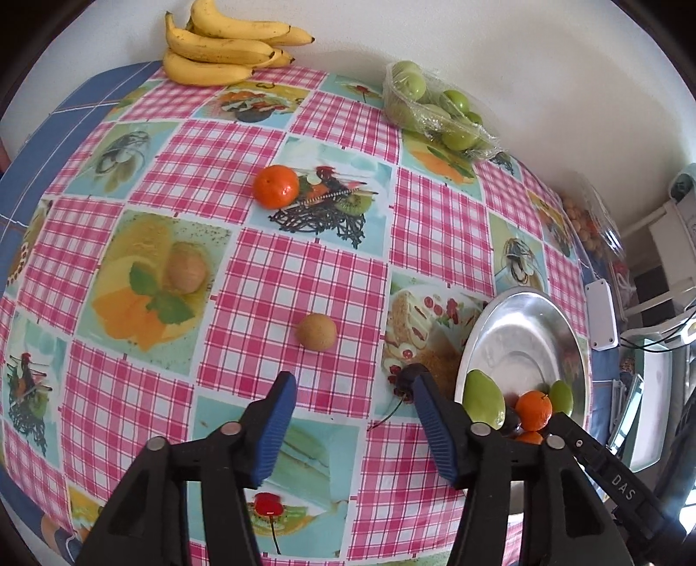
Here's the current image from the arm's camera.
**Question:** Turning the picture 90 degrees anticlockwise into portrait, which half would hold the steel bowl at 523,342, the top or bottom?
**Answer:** top

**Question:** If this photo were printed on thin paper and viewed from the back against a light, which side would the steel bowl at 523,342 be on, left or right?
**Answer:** left

